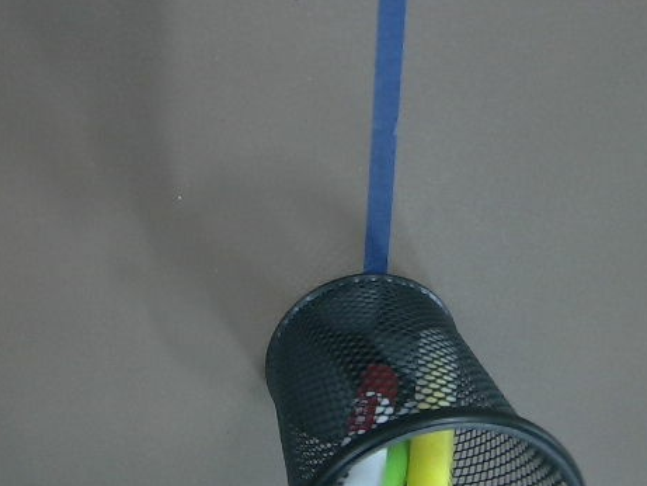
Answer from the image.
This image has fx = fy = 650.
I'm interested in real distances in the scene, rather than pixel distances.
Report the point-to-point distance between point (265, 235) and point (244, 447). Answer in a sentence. In the real scene, point (265, 235) and point (244, 447) are separated by 0.101 m, point to point.
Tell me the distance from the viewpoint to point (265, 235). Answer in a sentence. The scene depth at point (265, 235) is 0.254 m.
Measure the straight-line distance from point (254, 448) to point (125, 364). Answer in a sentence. The distance from point (254, 448) to point (125, 364) is 0.070 m.
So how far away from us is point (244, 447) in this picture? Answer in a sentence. The distance between the lens and point (244, 447) is 0.290 m.
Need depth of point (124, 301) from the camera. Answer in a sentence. Relative to the camera, point (124, 301) sits at a depth of 0.254 m.
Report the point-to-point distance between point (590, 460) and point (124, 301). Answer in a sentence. The Euclidean distance from point (590, 460) to point (124, 301) measures 0.233 m.
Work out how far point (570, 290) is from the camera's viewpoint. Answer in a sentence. The image puts point (570, 290) at a depth of 0.287 m.
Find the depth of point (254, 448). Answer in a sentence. The distance between the lens and point (254, 448) is 0.292 m.
